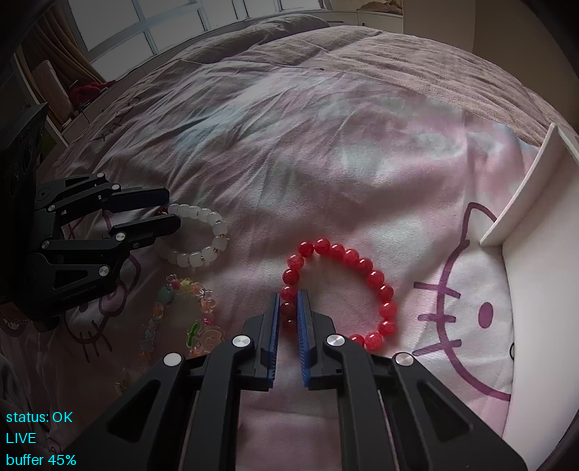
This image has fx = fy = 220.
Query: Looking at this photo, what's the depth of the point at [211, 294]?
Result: 13.3 cm
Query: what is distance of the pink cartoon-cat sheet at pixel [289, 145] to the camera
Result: 16.3 cm
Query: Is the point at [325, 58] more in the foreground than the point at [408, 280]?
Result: no
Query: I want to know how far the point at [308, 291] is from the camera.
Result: 12.5 cm
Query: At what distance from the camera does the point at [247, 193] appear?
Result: 15.5 cm
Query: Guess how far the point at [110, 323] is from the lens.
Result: 12.9 cm
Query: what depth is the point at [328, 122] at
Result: 16.8 cm
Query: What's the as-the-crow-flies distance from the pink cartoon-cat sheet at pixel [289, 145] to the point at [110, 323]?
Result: 20.8 cm
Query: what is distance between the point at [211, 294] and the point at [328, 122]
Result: 16.2 cm
